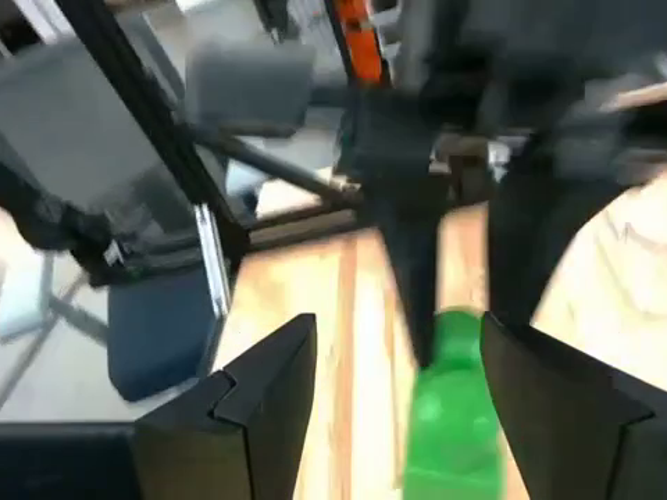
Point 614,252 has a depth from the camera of 0.48 meters.
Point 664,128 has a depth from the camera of 0.14 meters.
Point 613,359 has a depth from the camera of 0.40 meters.
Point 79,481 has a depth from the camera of 0.04 meters.
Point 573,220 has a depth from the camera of 0.14 meters.
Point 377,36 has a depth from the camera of 2.30 meters.
